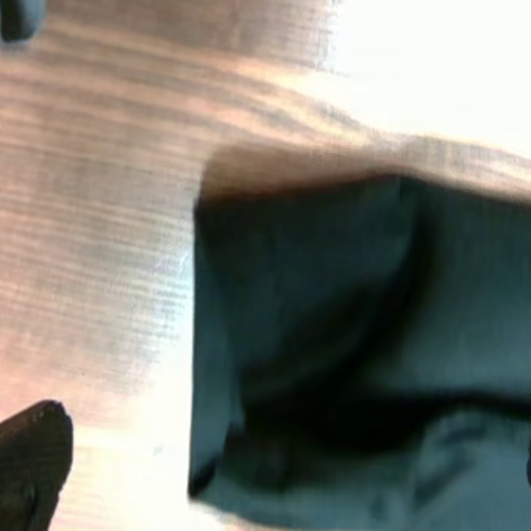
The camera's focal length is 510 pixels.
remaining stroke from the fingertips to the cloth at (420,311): 7.9 cm
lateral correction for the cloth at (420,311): right
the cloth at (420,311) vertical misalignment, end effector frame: down: 2.5 cm
